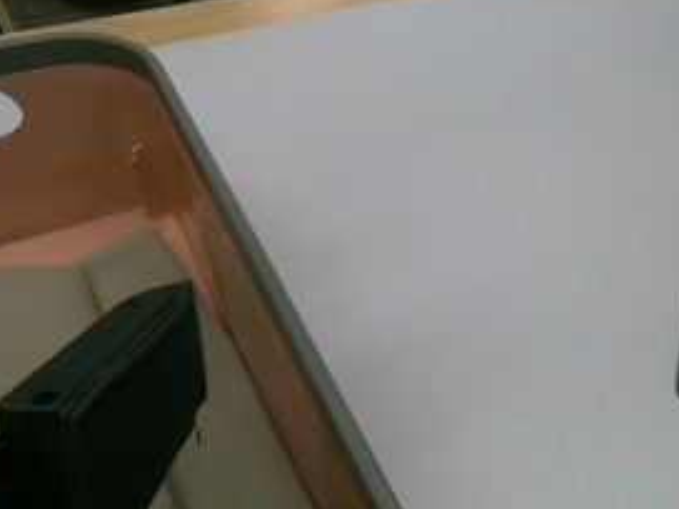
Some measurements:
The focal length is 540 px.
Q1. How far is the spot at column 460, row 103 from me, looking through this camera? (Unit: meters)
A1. 0.351 meters

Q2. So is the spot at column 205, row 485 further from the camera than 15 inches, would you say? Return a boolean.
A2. false

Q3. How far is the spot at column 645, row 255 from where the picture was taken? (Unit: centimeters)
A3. 26.8 centimeters

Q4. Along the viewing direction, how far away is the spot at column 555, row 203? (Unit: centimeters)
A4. 29.3 centimeters

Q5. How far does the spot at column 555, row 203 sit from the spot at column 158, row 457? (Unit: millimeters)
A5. 266 millimeters

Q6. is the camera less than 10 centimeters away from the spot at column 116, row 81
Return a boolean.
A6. false

